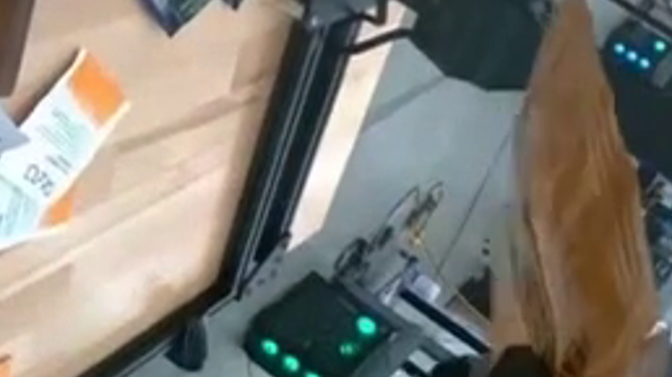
* **camera-to-spot at (298, 71) distance:** 69.1cm
* **camera-to-spot at (40, 136) distance:** 48.9cm
* **closer: the spot at (69, 136) or the spot at (110, 245):** The spot at (69, 136)
